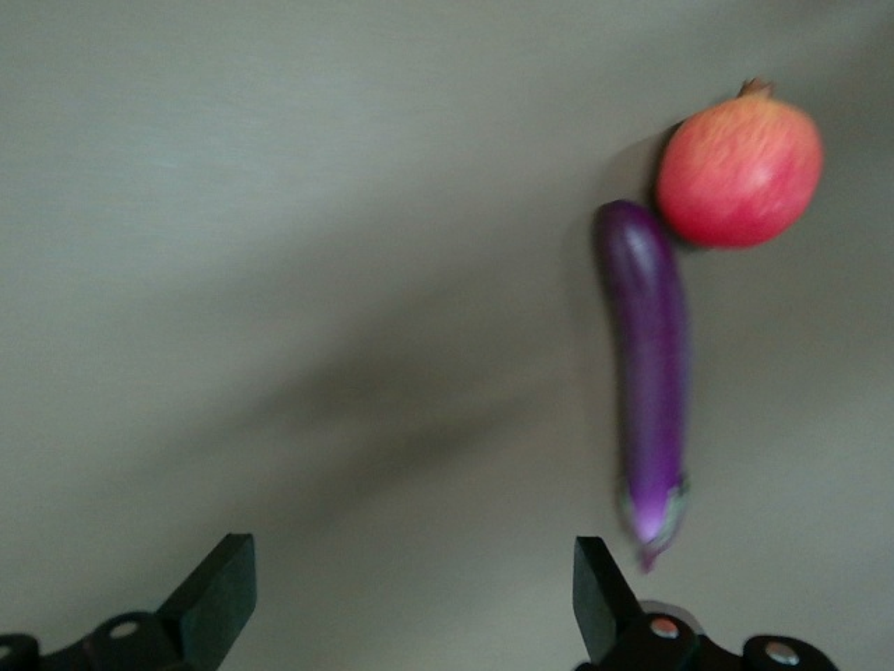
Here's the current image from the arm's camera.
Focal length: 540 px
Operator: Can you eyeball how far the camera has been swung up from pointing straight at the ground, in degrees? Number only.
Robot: 18
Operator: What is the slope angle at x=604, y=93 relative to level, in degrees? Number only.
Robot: 0
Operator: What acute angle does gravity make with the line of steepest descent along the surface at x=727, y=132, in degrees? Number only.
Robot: 39
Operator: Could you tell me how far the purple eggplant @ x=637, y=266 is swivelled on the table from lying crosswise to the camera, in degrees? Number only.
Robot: 79
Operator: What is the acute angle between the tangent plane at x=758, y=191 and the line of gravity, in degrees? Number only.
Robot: 69
